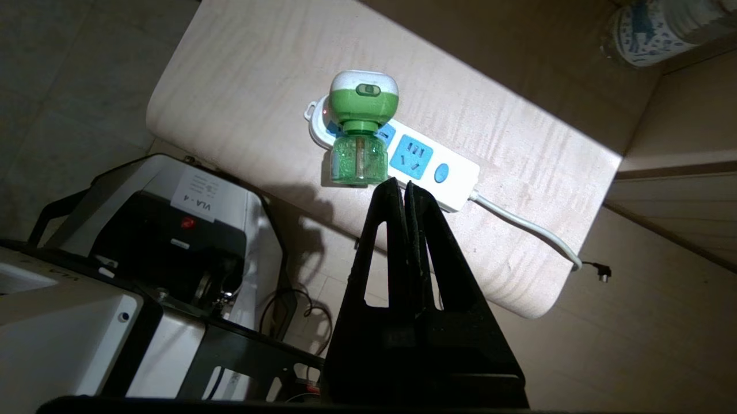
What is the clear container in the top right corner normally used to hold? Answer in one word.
Liquid
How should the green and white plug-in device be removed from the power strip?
Hold the power strip steady, grip the device by its upper body, and pull it straight out without tipping or squeezing the bottle of liquid.
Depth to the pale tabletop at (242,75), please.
~38.6 cm
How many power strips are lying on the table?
There is one power strip on the table.
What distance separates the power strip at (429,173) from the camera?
~37.0 cm
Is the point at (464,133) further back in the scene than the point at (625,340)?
no
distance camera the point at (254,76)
~38.7 cm
